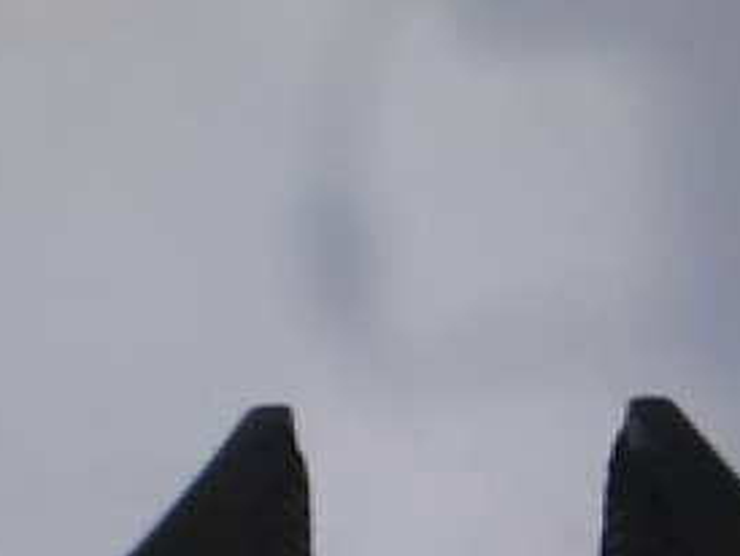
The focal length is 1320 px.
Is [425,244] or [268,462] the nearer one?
[268,462]

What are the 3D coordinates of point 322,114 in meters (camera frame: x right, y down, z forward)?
(-0.011, -0.038, 0.311)

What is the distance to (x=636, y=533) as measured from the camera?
104 millimetres

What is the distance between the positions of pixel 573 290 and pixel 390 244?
44 mm

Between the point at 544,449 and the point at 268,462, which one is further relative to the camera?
the point at 544,449

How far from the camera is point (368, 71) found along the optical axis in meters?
0.308

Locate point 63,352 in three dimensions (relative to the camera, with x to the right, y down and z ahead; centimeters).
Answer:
(-7.3, 1.7, 32.7)

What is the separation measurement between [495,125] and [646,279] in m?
0.050

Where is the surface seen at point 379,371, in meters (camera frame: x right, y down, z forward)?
(0.002, 0.022, 0.317)

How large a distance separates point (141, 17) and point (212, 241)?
0.183 feet

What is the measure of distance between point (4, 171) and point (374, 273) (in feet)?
0.302

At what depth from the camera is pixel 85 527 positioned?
0.331 metres

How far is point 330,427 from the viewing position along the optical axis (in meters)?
0.320

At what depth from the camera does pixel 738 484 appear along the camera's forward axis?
0.333 ft

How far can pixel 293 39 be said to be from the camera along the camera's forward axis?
0.310m

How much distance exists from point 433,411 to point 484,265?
0.120ft

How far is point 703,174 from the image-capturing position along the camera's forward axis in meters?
0.300

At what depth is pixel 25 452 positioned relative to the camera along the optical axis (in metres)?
0.331

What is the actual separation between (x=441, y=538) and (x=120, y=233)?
0.105 meters

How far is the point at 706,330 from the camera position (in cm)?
30.4
